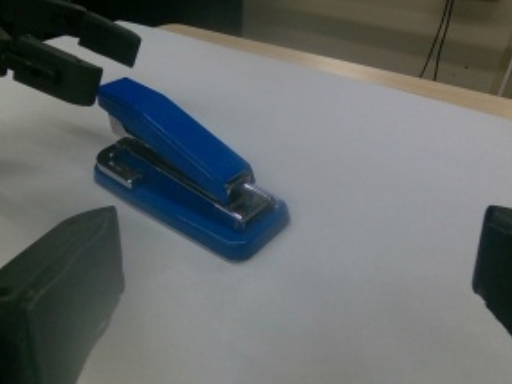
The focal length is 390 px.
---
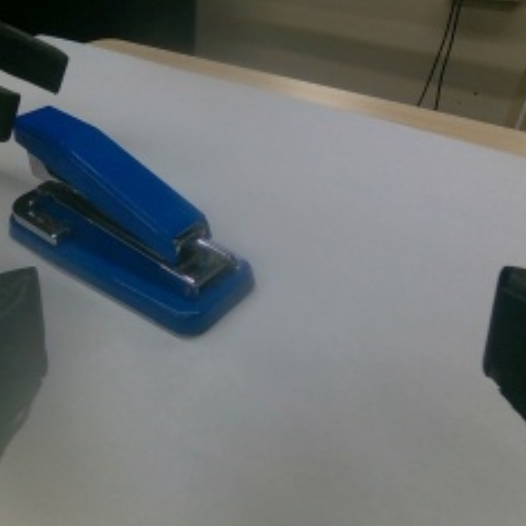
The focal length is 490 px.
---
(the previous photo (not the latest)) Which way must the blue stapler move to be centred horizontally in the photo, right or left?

Right.

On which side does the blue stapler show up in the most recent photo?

Left.

